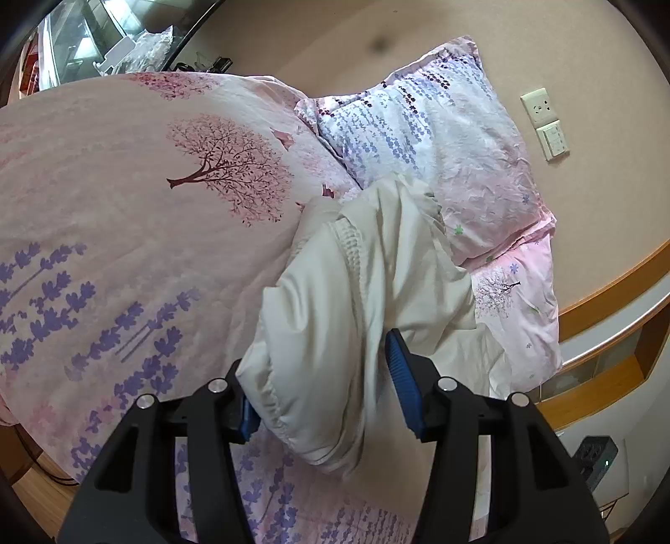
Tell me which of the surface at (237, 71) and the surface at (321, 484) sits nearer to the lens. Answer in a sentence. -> Between the surface at (237, 71) and the surface at (321, 484), the lens is nearest to the surface at (321, 484).
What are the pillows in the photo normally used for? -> Resting your head while sleeping
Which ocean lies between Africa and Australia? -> The Indian Ocean
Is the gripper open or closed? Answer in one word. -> Open
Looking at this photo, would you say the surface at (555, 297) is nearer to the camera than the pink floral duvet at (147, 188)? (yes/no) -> No
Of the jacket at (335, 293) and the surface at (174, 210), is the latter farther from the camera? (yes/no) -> Yes
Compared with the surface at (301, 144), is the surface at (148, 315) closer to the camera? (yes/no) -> Yes
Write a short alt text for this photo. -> Robot gripper over cream clothing on a bed
